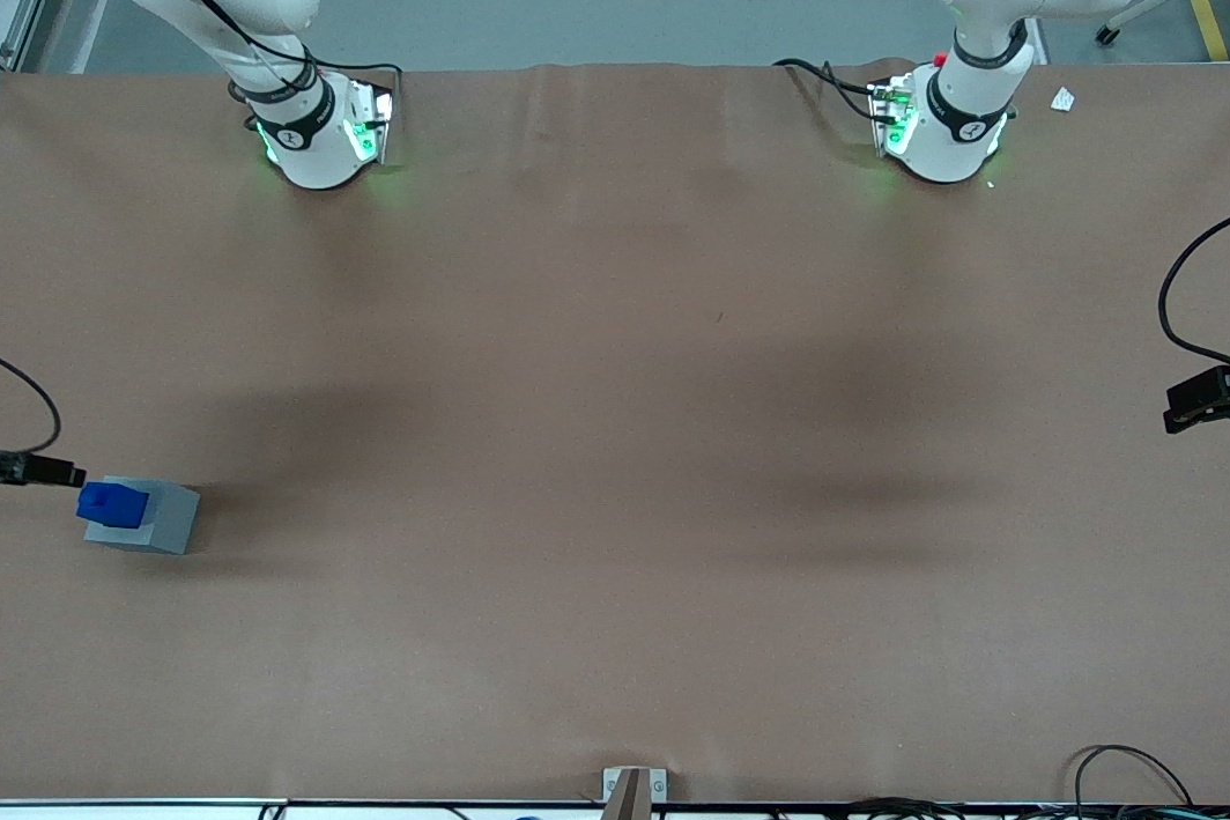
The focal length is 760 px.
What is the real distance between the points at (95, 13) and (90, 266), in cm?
189.3
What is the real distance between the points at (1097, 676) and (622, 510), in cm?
66.4
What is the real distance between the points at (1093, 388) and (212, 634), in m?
1.316
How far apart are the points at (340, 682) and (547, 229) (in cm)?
74.8
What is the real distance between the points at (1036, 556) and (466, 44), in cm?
227.6
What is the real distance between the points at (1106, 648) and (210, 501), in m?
1.259
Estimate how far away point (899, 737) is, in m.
0.977
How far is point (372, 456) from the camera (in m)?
1.127
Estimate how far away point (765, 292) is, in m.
1.207
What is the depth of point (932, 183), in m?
1.262
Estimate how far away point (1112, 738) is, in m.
0.969
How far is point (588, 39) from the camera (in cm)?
245.1
